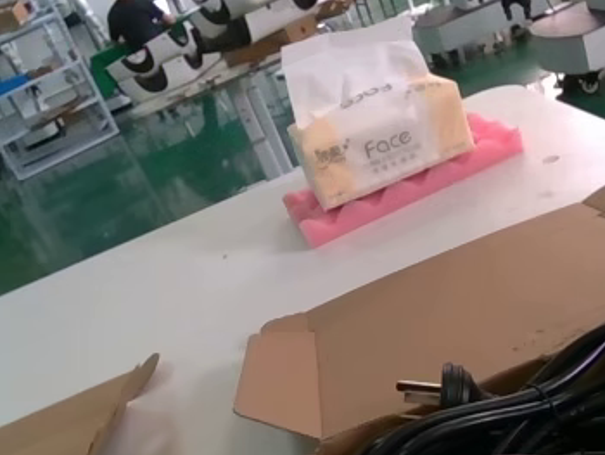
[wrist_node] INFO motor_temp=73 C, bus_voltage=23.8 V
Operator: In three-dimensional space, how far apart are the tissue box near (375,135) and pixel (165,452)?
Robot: Roughly 33 cm.
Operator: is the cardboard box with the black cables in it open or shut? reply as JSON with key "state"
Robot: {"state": "open"}
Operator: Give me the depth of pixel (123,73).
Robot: Roughly 211 cm.
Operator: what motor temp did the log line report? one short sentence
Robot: The log reports a motor temperature of 73 C.
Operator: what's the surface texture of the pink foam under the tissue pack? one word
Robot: Bumpy
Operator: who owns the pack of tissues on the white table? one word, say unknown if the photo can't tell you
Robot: Unknown
